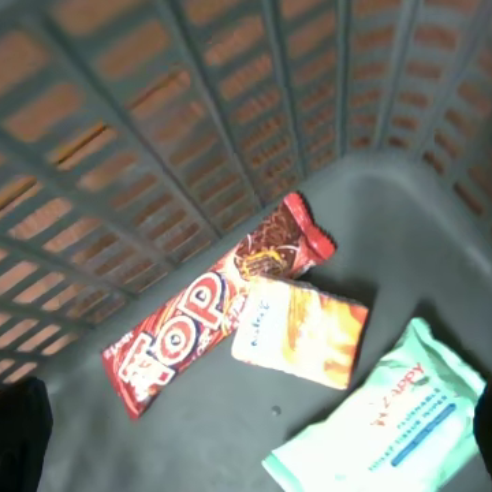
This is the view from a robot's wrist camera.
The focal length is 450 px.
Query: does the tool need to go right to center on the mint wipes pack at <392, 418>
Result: Yes
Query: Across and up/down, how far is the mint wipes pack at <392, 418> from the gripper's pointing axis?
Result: Move 7.6 cm right and 12.5 cm down.
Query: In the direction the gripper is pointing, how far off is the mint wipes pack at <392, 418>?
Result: It's 11.0 cm.
